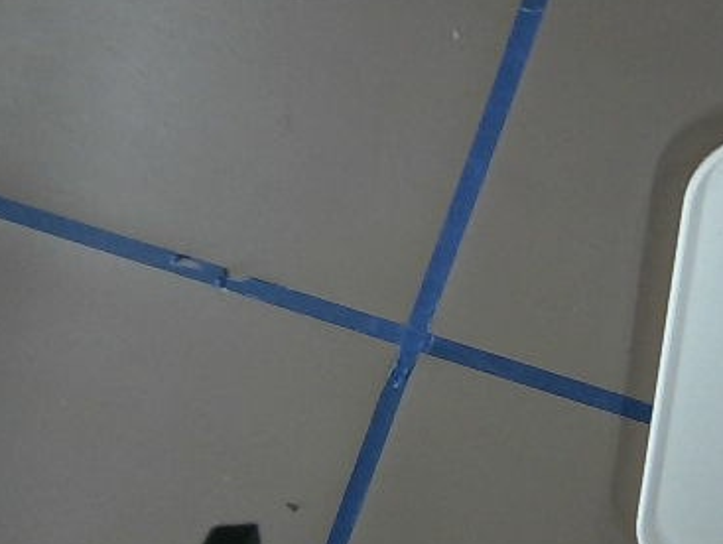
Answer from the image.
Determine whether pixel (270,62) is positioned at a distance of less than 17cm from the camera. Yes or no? No
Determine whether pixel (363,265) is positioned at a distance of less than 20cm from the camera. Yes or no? No
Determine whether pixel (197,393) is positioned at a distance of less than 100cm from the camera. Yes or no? Yes
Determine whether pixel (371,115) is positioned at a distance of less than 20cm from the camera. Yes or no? No
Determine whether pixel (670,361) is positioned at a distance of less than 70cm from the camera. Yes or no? Yes
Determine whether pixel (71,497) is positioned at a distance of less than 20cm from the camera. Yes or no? No
